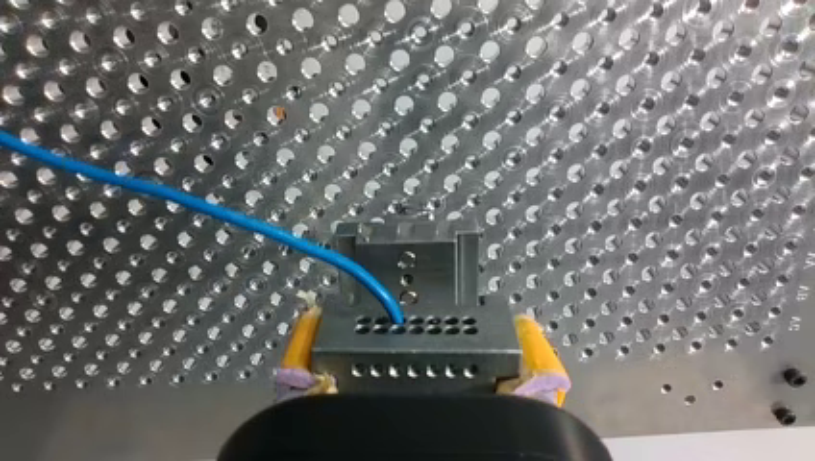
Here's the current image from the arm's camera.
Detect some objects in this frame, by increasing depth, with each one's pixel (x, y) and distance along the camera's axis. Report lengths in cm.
1. gray metal terminal block: [450, 339], 11.7 cm
2. black screw: [796, 379], 33.8 cm
3. black screw: [785, 415], 34.8 cm

